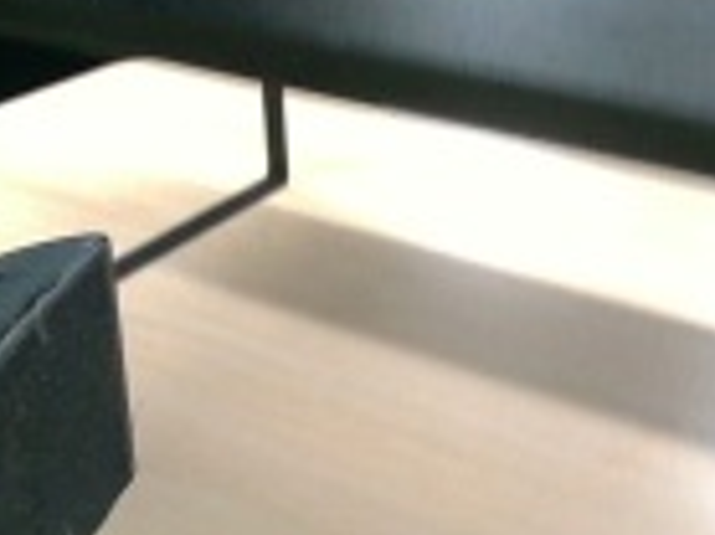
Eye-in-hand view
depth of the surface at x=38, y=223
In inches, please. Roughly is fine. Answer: It's about 19 in away.
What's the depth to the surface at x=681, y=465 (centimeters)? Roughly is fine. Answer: Somewhere near 33 cm.
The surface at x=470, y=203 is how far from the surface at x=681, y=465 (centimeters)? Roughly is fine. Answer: Estimated: 19 cm.
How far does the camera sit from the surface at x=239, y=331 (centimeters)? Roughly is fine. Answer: About 41 cm.
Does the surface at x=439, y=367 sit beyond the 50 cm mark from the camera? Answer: no
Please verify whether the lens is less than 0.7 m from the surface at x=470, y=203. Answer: yes
